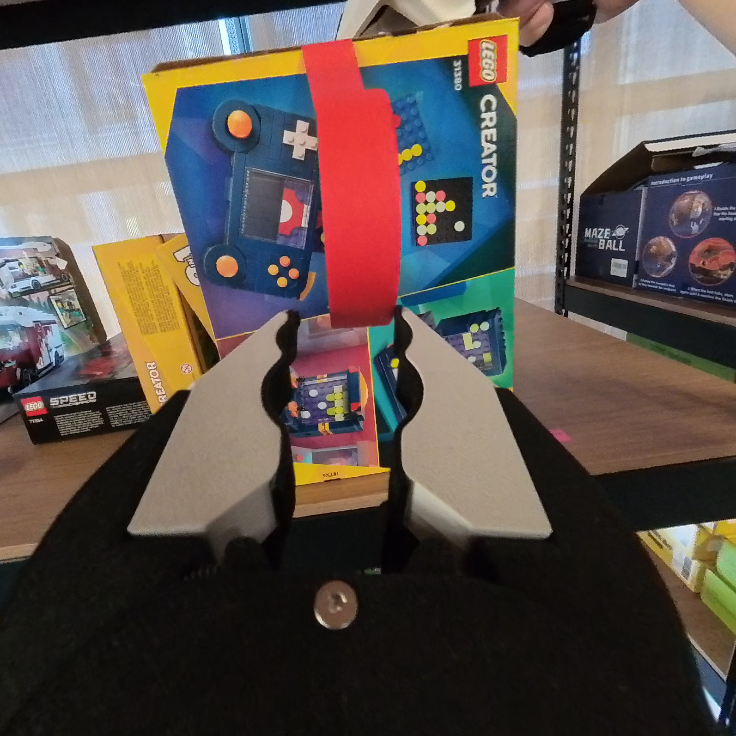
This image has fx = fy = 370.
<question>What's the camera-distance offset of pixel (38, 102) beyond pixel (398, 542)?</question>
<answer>13.8 inches</answer>
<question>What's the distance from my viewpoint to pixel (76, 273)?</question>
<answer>24.1 inches</answer>
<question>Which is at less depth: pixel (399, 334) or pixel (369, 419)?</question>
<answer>Pixel (399, 334)</answer>
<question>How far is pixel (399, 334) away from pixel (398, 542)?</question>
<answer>7.7 inches</answer>
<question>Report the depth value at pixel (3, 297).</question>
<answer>18.2 inches</answer>
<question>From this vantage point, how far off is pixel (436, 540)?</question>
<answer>2.5 inches</answer>
